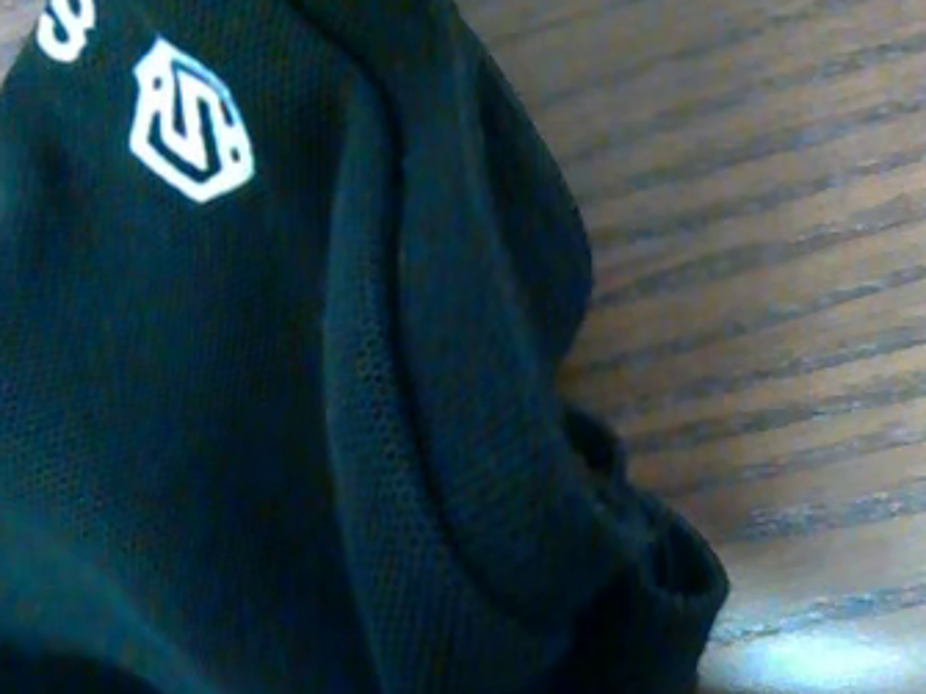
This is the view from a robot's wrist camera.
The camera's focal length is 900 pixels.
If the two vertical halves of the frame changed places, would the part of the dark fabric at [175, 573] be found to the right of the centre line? yes
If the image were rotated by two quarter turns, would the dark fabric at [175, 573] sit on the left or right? right
